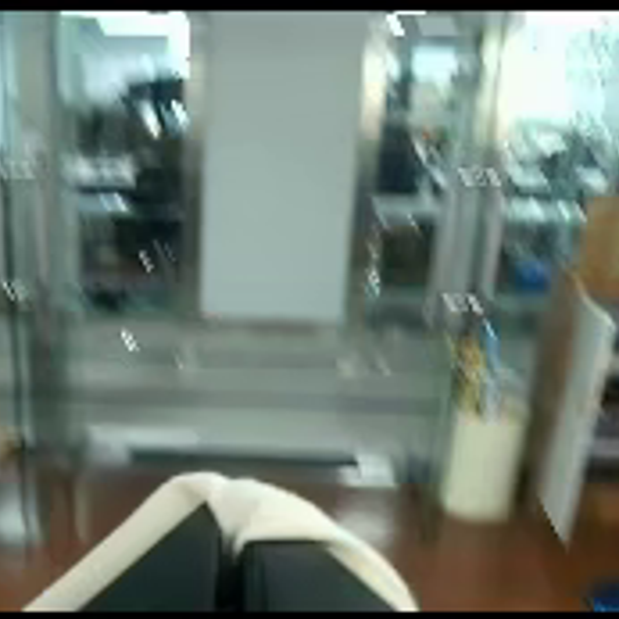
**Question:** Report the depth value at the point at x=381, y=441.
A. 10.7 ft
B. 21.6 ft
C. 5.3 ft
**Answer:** A

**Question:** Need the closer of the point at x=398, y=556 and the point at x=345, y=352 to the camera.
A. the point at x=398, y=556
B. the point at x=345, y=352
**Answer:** A

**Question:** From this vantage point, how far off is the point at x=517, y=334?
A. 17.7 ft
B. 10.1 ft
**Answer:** B

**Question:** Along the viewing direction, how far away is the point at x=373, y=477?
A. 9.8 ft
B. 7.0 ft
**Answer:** A

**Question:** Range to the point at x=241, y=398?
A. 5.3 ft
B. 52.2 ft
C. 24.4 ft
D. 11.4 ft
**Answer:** D

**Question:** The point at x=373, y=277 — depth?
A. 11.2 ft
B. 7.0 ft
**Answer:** A

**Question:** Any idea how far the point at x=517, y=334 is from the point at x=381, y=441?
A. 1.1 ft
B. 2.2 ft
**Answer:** B

